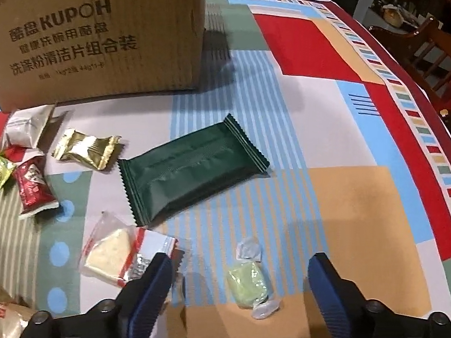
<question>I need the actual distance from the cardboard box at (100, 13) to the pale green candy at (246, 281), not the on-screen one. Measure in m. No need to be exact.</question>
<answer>~0.20 m</answer>
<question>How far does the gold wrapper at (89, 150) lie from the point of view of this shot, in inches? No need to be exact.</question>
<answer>About 6 in from the camera.</answer>
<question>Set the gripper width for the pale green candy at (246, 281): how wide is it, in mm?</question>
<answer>Close to 20 mm.</answer>
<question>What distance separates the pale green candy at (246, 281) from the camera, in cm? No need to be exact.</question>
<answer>Depth: 13 cm.</answer>
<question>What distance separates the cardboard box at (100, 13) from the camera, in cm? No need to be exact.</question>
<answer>Roughly 12 cm from the viewpoint.</answer>
